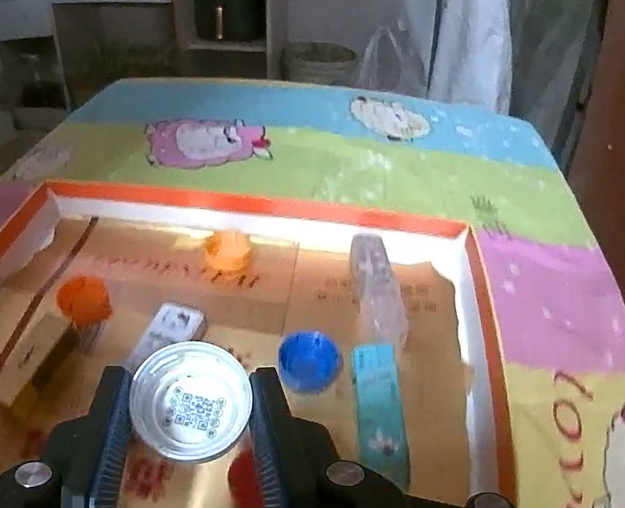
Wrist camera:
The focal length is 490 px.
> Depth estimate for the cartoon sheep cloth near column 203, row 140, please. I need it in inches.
Maybe 17.3 inches.
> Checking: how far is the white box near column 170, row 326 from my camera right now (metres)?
Depth: 0.242 metres.
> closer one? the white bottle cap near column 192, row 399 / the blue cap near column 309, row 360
The white bottle cap is nearer.
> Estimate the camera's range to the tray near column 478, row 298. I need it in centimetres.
It's roughly 27.0 centimetres from the lens.
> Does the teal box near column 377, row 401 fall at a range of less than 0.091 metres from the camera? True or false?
False
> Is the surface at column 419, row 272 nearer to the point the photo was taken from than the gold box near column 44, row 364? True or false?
False
